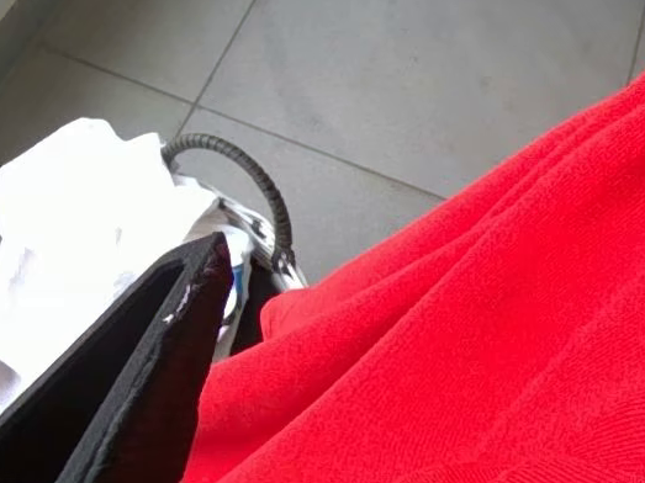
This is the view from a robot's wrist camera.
The spot at pixel (64, 198) lies at roughly 0.70 metres from the camera.
Seen from the camera, the spot at pixel (369, 143) lies at a depth of 1.20 metres.
In terms of distance to the camera, between the spot at pixel (59, 64) and the spot at pixel (101, 132) the larger belongs to the spot at pixel (59, 64).
Measured in 3D, the distance from the spot at pixel (606, 31) to the spot at pixel (344, 28) is 0.46 metres.
